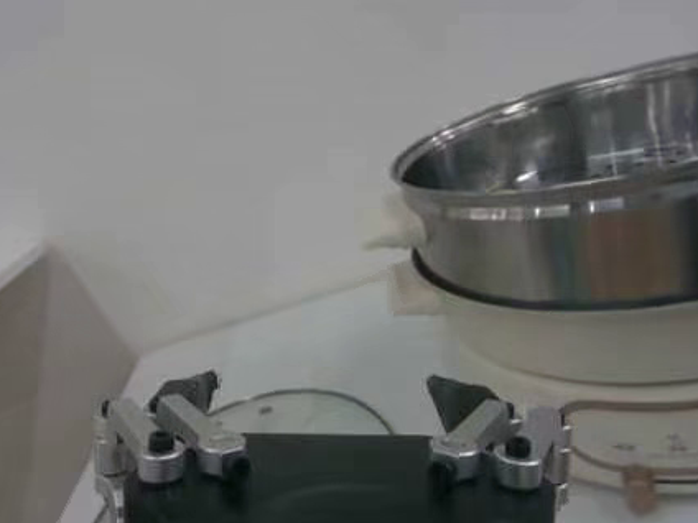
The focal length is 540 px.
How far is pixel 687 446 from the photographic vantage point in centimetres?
34.4

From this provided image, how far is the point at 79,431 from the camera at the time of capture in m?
0.831

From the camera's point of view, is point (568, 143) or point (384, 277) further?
point (384, 277)

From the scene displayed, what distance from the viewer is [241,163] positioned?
71.6cm

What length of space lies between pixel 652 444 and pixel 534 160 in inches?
10.56

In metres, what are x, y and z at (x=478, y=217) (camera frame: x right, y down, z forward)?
(0.076, -0.026, 0.331)

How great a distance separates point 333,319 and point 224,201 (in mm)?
218

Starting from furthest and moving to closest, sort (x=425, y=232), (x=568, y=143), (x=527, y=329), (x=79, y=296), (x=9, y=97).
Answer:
(x=79, y=296)
(x=9, y=97)
(x=568, y=143)
(x=425, y=232)
(x=527, y=329)

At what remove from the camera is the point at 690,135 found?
1.549 feet

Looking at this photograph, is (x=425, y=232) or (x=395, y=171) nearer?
(x=425, y=232)

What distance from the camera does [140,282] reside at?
75.6cm

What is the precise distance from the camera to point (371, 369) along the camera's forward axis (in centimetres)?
59.5

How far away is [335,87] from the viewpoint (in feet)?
2.284

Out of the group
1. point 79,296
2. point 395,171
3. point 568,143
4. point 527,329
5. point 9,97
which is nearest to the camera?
point 527,329

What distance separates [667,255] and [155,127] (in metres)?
0.604

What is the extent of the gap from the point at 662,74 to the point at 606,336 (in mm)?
276

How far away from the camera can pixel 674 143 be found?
1.576ft

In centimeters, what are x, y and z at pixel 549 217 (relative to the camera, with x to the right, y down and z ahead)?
(10.7, -2.4, 30.1)

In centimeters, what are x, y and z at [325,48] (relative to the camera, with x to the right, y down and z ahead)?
(-3.1, -26.9, 67.9)

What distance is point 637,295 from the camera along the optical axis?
302mm

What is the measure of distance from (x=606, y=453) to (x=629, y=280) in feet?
0.439

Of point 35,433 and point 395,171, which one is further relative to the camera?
point 35,433

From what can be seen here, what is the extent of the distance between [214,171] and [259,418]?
1.095ft
